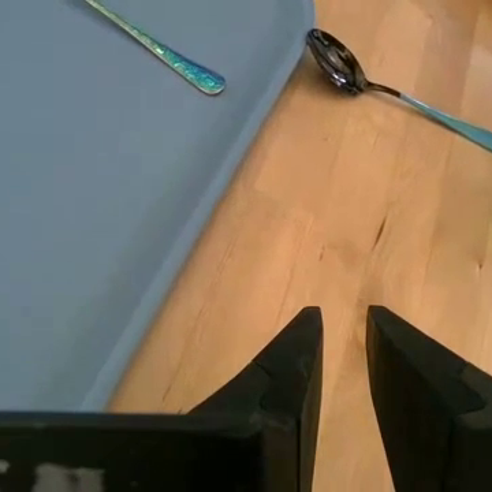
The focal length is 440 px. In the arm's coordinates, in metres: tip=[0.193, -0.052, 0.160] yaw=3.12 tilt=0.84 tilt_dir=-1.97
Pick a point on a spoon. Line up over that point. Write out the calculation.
Spoon: at (338, 62)
Spot straight below the gripper: (204, 393)
Error right in the image ≈ 0.078 m
Error up in the image ≈ 0.253 m
Image right, in the arm's axes = (cos(yaw), sin(yaw)) = (cos(3.12), sin(3.12)) = (-1.000, 0.022)
Image up, in the arm's axes = (-sin(yaw), cos(yaw)) = (-0.022, -1.000)
Move = error right × image right + error up × image up = 0.078 × (-1.000, 0.022) + 0.253 × (-0.022, -1.000) = (-0.084, -0.251) m
Goal = tip + move = (0.193, -0.052) + (-0.084, -0.251) = (0.109, -0.303) m
Distance to move = √((-0.084)² + (-0.251)²) = 0.265 m
Lined up before moving (within 0.02 m)? 0.265 ≥ 0.02, so no
